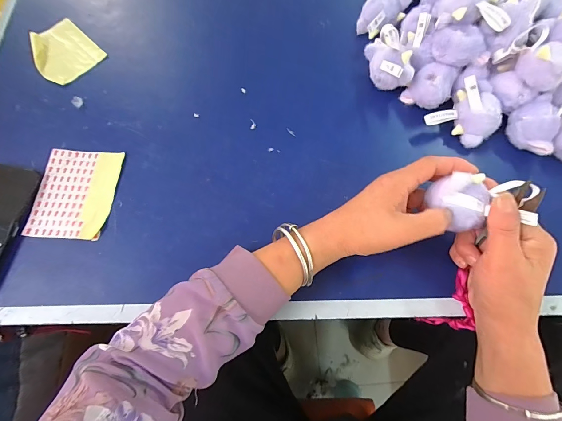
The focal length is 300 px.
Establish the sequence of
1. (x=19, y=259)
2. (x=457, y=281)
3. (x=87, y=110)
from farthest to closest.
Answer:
1. (x=87, y=110)
2. (x=19, y=259)
3. (x=457, y=281)

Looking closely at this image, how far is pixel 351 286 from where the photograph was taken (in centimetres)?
32.9

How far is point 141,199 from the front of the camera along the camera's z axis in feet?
1.226

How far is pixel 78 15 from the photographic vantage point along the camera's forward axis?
49.7 cm

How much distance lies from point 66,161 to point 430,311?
0.486 meters

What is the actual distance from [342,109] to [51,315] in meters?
0.436

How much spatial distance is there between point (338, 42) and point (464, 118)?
8.46 inches

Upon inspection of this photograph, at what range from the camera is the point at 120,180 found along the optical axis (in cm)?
38.6

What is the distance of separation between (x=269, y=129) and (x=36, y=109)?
0.356m

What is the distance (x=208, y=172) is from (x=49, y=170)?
0.689ft

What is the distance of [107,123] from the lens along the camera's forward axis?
1.403 feet

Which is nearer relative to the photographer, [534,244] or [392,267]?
[534,244]

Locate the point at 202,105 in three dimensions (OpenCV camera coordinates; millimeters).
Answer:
(-113, -151, 426)

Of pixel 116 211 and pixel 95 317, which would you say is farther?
pixel 116 211

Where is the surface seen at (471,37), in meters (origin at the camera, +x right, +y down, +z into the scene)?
(0.221, -0.201, 0.343)

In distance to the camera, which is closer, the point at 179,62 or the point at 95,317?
the point at 95,317

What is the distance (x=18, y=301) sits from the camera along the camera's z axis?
338mm

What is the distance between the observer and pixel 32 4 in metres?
0.492

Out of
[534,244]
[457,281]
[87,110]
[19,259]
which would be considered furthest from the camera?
[87,110]

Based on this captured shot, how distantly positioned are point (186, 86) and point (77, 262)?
0.925 feet

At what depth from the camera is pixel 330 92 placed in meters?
0.422

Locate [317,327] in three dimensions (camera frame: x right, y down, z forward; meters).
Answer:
(0.100, 0.325, 0.819)

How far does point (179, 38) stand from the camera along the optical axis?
0.467 m
